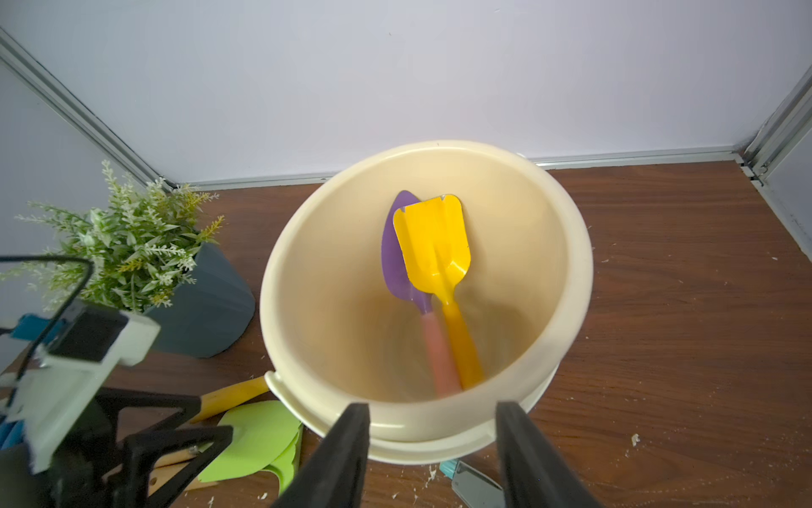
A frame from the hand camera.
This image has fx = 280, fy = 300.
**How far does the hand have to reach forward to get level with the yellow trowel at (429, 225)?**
196 mm

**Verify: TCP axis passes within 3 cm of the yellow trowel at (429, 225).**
yes

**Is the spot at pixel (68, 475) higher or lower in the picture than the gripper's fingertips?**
lower

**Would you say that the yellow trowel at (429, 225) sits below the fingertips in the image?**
no

